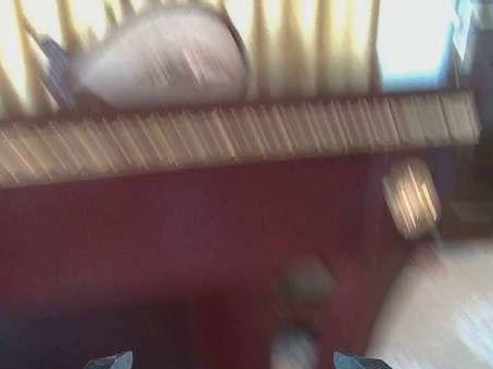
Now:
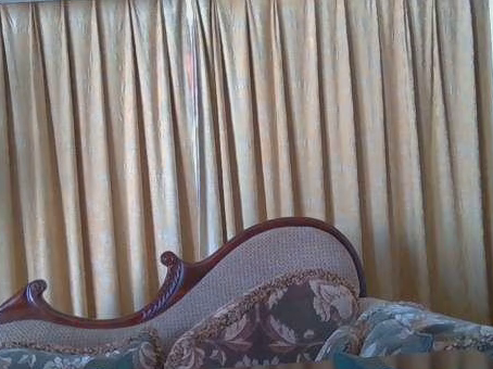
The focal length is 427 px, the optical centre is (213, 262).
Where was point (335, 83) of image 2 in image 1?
out of view
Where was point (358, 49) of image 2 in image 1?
out of view
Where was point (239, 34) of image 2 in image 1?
out of view
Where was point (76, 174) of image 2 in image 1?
out of view
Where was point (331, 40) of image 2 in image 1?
out of view
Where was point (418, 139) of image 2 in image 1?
out of view
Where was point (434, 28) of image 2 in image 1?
out of view
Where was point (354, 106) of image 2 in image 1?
out of view
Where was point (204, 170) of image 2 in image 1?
out of view
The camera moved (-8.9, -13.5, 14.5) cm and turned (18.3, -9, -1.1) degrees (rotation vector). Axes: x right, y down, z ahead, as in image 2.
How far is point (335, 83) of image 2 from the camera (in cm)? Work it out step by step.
In image 1: out of view, so can't triangulate
Estimated depth ≈ 233.0 cm
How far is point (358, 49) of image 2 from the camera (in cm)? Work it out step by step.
In image 1: out of view, so can't triangulate
Estimated depth ≈ 233.0 cm
